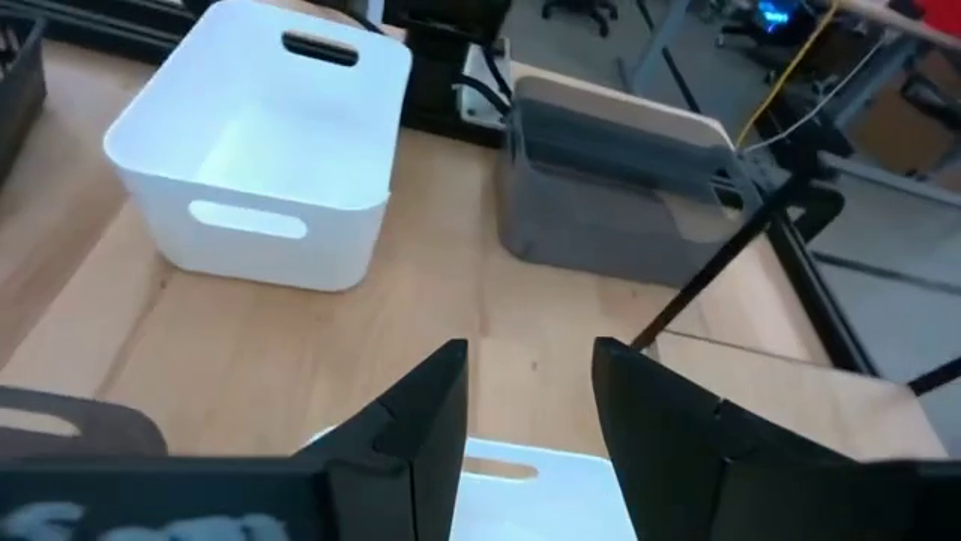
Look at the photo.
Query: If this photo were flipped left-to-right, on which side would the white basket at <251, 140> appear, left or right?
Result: Right
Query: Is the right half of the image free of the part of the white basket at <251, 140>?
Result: Yes
